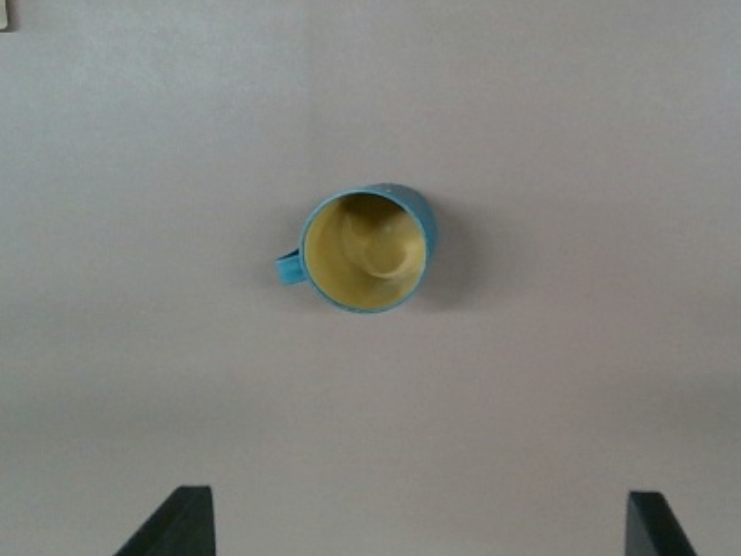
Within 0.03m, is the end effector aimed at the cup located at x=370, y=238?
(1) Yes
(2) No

2

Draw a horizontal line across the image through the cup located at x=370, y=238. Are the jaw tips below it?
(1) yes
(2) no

1

